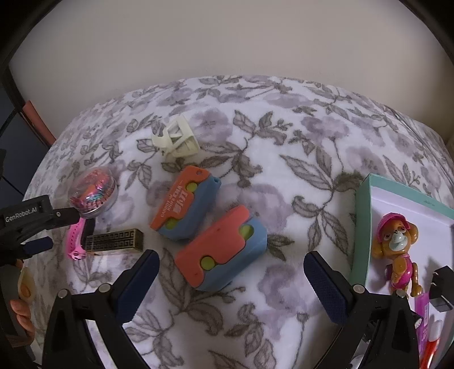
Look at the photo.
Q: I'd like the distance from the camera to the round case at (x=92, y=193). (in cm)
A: 14.9 cm
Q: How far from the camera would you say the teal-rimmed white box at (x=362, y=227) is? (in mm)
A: 113 mm
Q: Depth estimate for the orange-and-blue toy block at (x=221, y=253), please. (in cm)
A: 12.1 cm
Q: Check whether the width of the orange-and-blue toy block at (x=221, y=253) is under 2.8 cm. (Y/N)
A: N
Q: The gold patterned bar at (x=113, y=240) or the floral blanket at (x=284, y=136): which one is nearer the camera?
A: The gold patterned bar
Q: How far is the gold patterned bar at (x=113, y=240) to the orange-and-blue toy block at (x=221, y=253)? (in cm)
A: 11.1 cm
